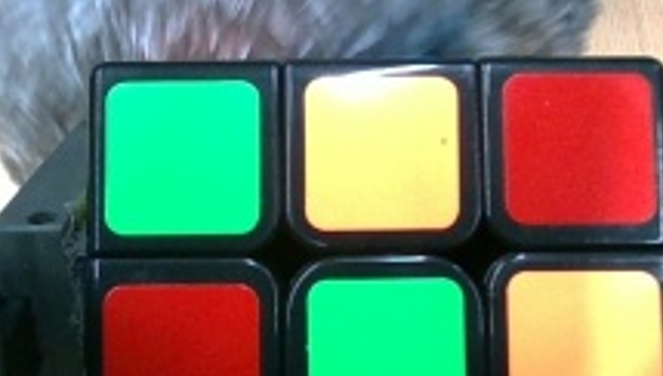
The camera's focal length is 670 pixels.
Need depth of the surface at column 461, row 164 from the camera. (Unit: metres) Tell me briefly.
Depth: 0.073 m.
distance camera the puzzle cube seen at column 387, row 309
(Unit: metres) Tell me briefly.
Around 0.072 m.
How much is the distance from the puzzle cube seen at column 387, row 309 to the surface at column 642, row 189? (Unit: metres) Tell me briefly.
Roughly 0.031 m.
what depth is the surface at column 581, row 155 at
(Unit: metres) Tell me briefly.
About 0.074 m.
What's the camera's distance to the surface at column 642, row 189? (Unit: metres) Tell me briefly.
About 0.074 m.
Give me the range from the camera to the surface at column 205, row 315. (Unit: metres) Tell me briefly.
Roughly 0.072 m.
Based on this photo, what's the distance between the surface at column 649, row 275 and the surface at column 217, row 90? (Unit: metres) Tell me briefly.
approx 0.050 m
